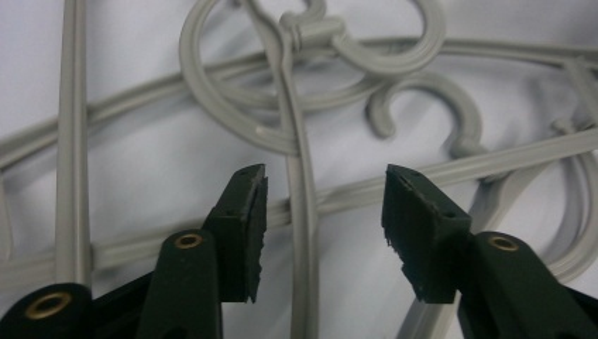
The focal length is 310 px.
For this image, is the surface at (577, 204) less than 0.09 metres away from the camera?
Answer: No
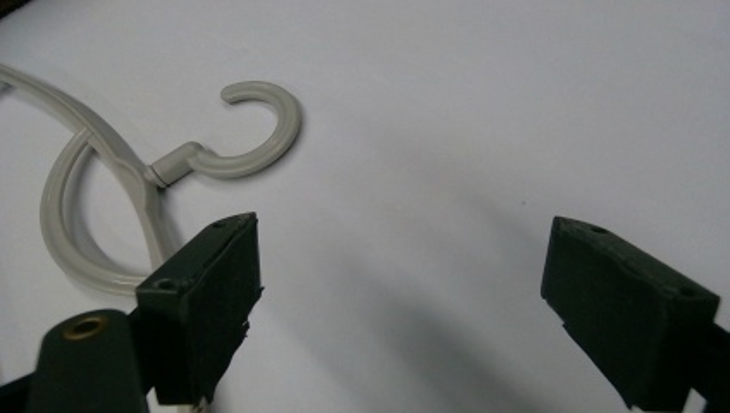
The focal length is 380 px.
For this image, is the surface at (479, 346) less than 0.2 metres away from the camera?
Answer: Yes
